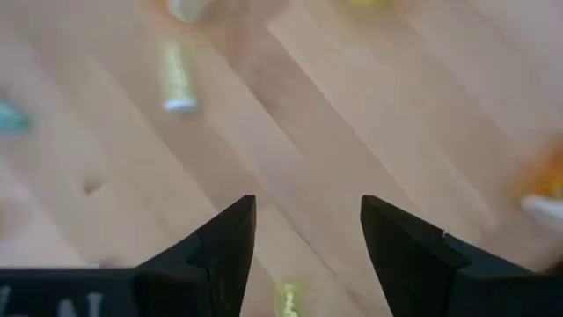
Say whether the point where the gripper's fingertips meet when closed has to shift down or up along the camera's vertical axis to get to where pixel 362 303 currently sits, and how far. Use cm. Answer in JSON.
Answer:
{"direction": "down", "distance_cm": 11.4}

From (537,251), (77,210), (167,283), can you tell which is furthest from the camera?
(77,210)

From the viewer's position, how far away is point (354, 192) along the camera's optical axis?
0.26 m

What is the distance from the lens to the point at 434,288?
2.50 inches

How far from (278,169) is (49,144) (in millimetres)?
231

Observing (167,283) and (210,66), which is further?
(210,66)

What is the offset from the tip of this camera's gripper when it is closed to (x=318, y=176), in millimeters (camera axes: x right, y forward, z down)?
(24, 151, -3)

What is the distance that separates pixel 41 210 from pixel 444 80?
0.41m

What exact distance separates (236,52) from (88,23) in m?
0.15

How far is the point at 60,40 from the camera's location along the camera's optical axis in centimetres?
27.7

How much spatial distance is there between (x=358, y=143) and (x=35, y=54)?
326 mm

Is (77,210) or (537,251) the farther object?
(77,210)

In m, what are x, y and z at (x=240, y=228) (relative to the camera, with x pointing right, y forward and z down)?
(-0.012, 0.084, 0.020)

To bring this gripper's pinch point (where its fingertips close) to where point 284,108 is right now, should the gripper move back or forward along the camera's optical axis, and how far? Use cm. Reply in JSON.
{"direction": "forward", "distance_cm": 15.2}

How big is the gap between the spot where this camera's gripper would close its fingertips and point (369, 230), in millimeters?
24

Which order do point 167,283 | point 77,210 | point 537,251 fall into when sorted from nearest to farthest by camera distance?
point 167,283 < point 537,251 < point 77,210

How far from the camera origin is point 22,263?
0.29m

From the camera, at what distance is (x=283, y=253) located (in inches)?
10.45

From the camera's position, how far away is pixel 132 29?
0.27 meters

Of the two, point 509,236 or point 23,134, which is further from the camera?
point 23,134

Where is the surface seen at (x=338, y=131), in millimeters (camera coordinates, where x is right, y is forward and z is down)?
(52, 257, -25)

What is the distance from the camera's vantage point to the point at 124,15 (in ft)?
0.89

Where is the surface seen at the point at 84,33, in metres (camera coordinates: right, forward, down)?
(-0.190, 0.275, -0.122)

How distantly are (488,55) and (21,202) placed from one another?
46.5 centimetres

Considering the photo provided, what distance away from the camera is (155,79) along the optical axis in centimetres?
27.0

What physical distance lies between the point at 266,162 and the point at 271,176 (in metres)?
0.01

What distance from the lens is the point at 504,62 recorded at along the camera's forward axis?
24.4 cm
